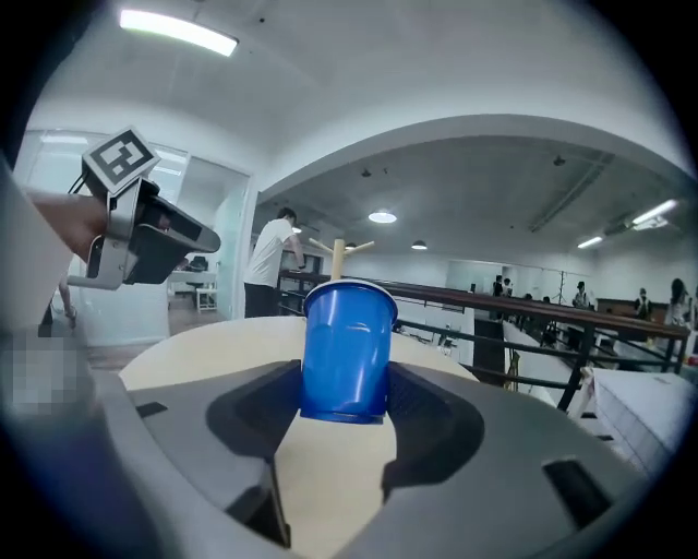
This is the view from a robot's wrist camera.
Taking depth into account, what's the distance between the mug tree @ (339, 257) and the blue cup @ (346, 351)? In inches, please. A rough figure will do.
10 inches

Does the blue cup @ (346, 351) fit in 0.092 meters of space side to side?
yes

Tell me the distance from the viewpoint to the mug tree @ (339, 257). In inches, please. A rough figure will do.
14 inches

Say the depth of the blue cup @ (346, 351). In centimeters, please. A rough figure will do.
10 centimeters

